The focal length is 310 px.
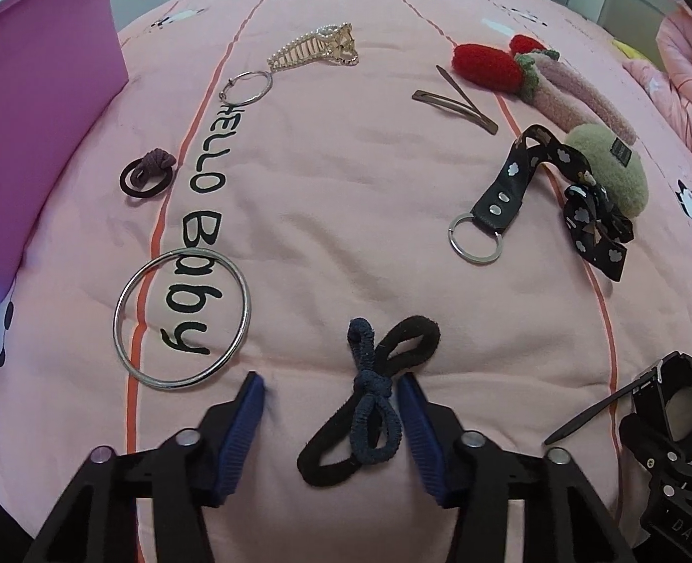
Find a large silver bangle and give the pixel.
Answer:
(181,320)

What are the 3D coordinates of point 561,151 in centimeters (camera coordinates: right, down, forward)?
(13.0, -7.9, 13.9)

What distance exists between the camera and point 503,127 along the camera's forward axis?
19.2 cm

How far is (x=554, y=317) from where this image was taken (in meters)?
0.128

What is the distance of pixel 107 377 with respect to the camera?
109mm

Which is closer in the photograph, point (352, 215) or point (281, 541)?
point (281, 541)

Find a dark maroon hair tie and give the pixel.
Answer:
(148, 179)

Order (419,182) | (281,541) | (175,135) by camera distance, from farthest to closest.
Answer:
(175,135), (419,182), (281,541)

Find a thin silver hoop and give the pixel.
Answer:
(248,88)

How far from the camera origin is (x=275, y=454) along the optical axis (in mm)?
101

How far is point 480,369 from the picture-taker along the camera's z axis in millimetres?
119

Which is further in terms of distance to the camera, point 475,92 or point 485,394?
point 475,92

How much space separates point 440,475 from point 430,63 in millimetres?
314

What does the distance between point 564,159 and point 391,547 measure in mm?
217

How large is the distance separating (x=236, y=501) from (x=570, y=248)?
0.212 metres

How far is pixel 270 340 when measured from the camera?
12.3cm

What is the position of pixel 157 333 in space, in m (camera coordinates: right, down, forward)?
(-0.087, 0.023, 0.121)

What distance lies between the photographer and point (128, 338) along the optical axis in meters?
0.119

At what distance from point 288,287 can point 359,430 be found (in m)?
0.068

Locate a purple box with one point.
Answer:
(15, 117)

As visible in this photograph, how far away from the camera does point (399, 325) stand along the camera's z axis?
12.0 cm

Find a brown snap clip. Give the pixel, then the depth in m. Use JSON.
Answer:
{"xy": [456, 104], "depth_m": 0.197}
